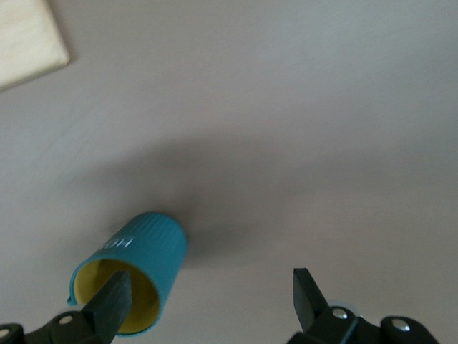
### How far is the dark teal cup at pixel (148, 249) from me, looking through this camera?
Somewhere near 9.2 in.

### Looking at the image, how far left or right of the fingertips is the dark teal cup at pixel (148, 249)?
Best guess: 2.3 in left.

